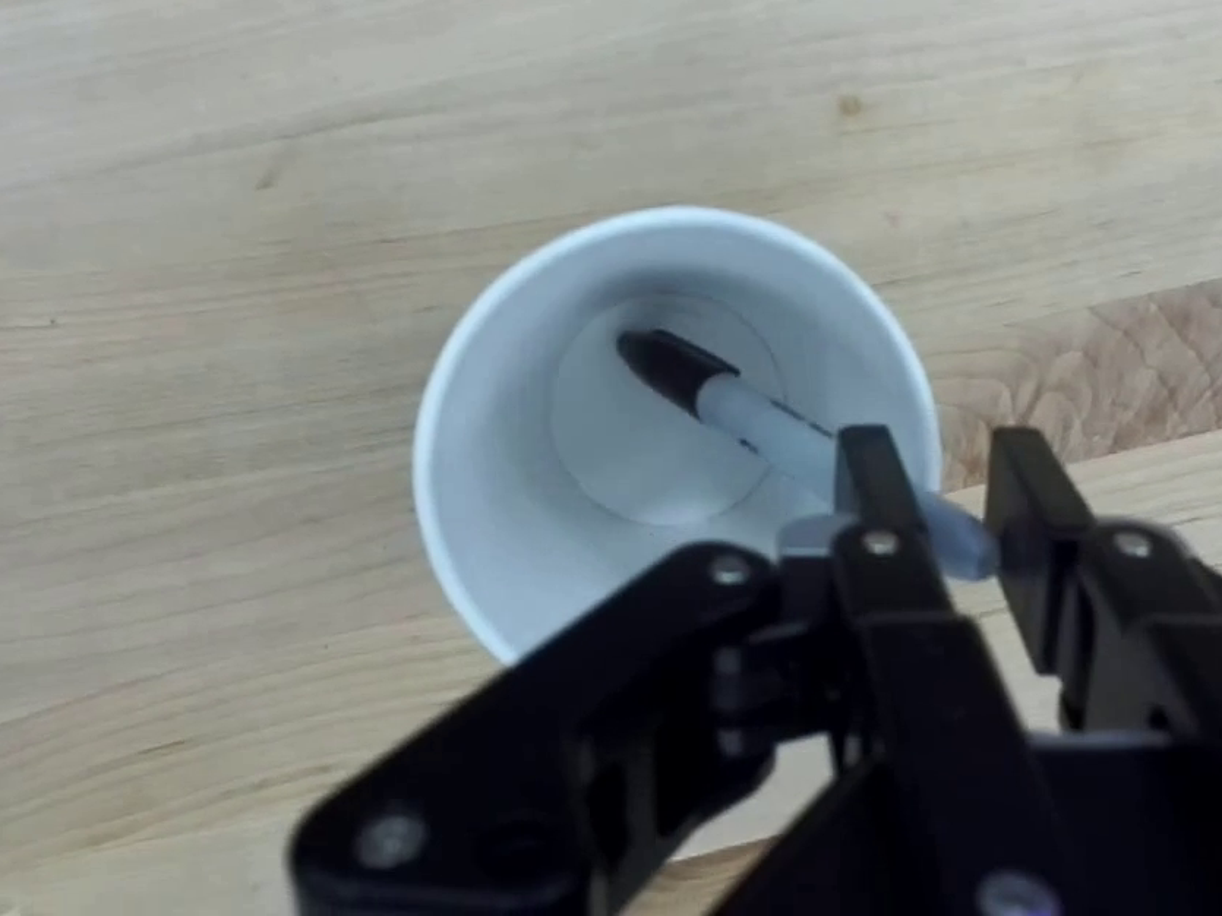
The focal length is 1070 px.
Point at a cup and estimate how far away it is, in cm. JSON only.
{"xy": [574, 479], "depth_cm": 28.2}
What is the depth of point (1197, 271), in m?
0.299
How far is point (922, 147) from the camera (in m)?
0.287
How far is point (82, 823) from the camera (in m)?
0.278
